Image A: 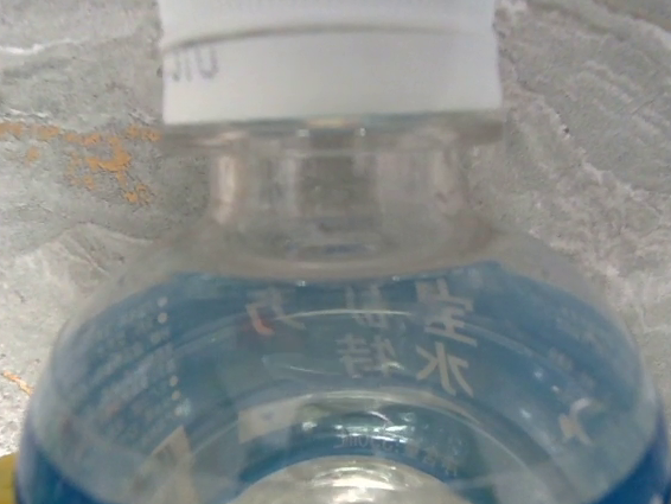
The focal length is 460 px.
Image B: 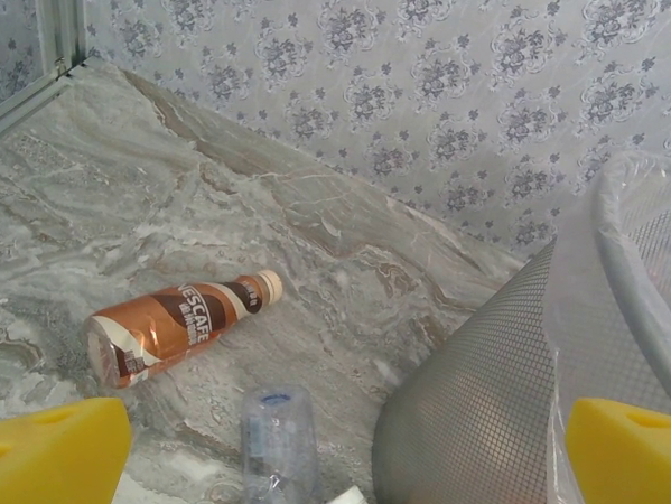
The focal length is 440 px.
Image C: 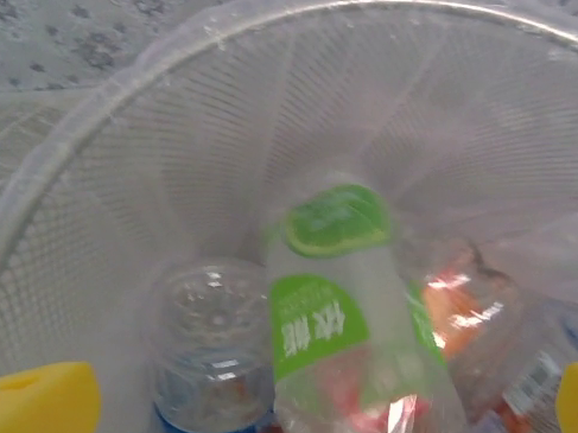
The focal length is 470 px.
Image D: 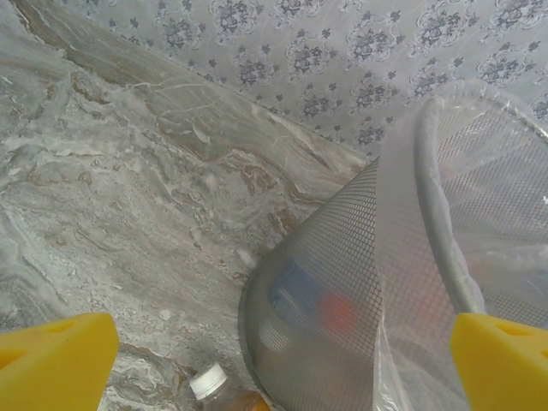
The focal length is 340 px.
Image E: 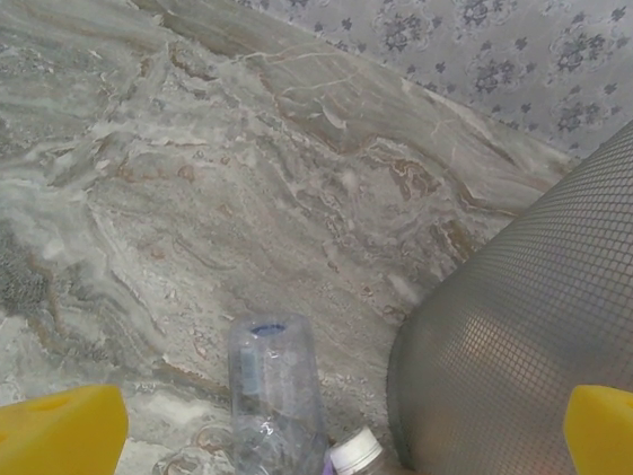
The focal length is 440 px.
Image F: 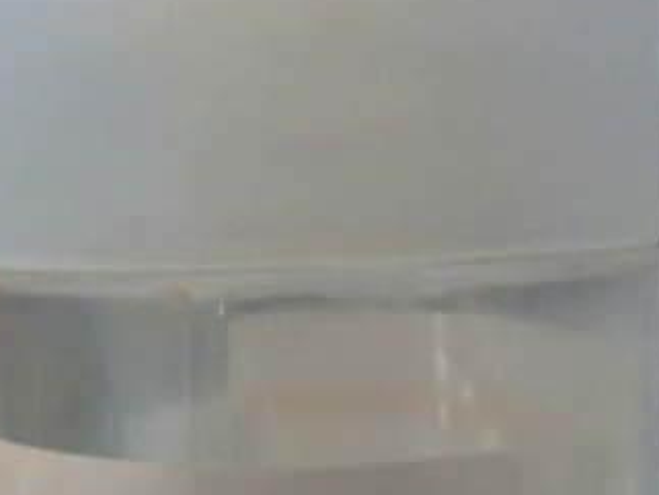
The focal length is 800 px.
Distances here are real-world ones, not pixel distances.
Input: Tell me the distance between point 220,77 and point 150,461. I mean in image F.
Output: 2.6 cm
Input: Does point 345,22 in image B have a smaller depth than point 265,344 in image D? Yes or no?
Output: no
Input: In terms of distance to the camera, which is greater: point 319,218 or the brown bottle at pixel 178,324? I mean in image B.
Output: point 319,218
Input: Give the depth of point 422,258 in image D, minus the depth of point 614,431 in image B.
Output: 7.0 cm
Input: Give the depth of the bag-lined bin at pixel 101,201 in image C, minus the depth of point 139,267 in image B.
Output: -26.3 cm
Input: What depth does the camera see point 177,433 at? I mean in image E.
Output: 27.5 cm
